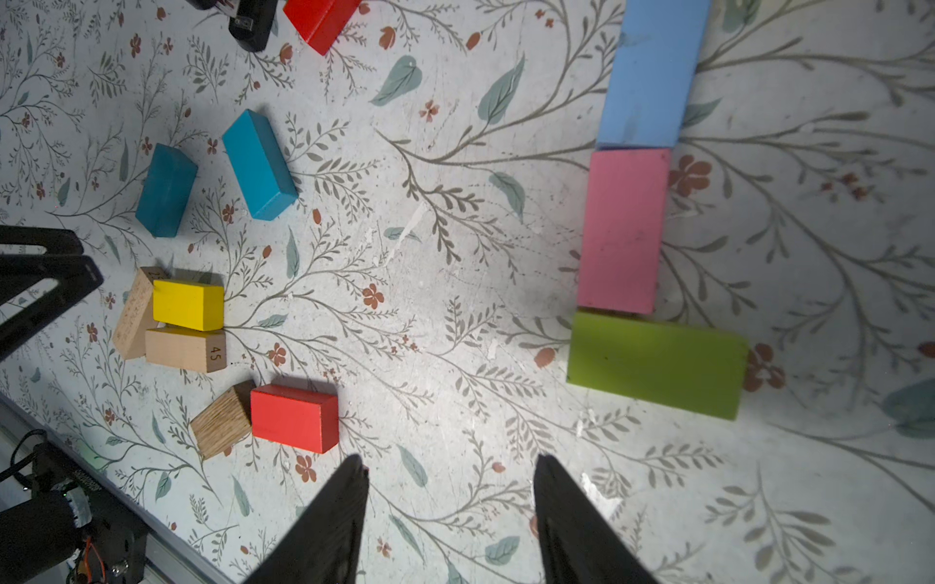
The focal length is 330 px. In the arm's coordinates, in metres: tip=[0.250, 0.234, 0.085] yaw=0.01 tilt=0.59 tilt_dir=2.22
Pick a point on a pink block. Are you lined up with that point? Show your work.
Pink block: pixel (625, 211)
Where the gripper would land: (511, 393)
Offset right in the image ~ 0.050 m
Offset up in the image ~ 0.079 m
Image right, in the arm's axes = (cos(yaw), sin(yaw)) = (cos(0.01), sin(0.01)) = (1.000, 0.010)
Image up, in the arm's axes = (-sin(yaw), cos(yaw)) = (-0.010, 1.000)
Move = offset right * image right + offset up * image up = 0.050 * (1.000, 0.010) + 0.079 * (-0.010, 1.000) = (0.049, 0.080) m
New position = tip + move = (0.250, 0.234) + (0.049, 0.080) = (0.299, 0.314) m
Distance to move = sqrt(0.049**2 + 0.080**2) = 0.094 m
Lined up (within 0.02 m)? 0.094 >= 0.02, so no
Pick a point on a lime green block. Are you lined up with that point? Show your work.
Lime green block: pixel (667, 363)
Where the gripper would land: (511, 393)
Offset right in the image ~ 0.065 m
Offset up in the image ~ 0.022 m
Image right, in the arm's axes = (cos(yaw), sin(yaw)) = (cos(0.01), sin(0.01)) = (1.000, 0.010)
Image up, in the arm's axes = (-sin(yaw), cos(yaw)) = (-0.010, 1.000)
Move = offset right * image right + offset up * image up = 0.065 * (1.000, 0.010) + 0.022 * (-0.010, 1.000) = (0.065, 0.023) m
New position = tip + move = (0.250, 0.234) + (0.065, 0.023) = (0.315, 0.257) m
Distance to move = sqrt(0.065**2 + 0.023**2) = 0.069 m
Lined up (within 0.02 m)? 0.069 >= 0.02, so no
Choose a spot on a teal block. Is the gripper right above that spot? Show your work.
Teal block: pixel (170, 177)
Where the gripper would land: (511, 393)
Offset right in the image ~ -0.248 m
Offset up in the image ~ 0.124 m
Image right, in the arm's axes = (cos(yaw), sin(yaw)) = (cos(0.01), sin(0.01)) = (1.000, 0.010)
Image up, in the arm's axes = (-sin(yaw), cos(yaw)) = (-0.010, 1.000)
Move = offset right * image right + offset up * image up = -0.248 * (1.000, 0.010) + 0.124 * (-0.010, 1.000) = (-0.249, 0.122) m
New position = tip + move = (0.250, 0.234) + (-0.249, 0.122) = (0.001, 0.356) m
Distance to move = sqrt((-0.249)**2 + 0.122**2) = 0.277 m
Lined up (within 0.02 m)? 0.277 >= 0.02, so no
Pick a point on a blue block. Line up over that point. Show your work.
Blue block: pixel (251, 144)
Where the gripper would land: (511, 393)
Offset right in the image ~ -0.162 m
Offset up in the image ~ 0.134 m
Image right, in the arm's axes = (cos(yaw), sin(yaw)) = (cos(0.01), sin(0.01)) = (1.000, 0.010)
Image up, in the arm's axes = (-sin(yaw), cos(yaw)) = (-0.010, 1.000)
Move = offset right * image right + offset up * image up = -0.162 * (1.000, 0.010) + 0.134 * (-0.010, 1.000) = (-0.163, 0.132) m
New position = tip + move = (0.250, 0.234) + (-0.163, 0.132) = (0.087, 0.366) m
Distance to move = sqrt((-0.163)**2 + 0.132**2) = 0.210 m
Lined up to begin with (within 0.02 m)? 0.210 >= 0.02, so no
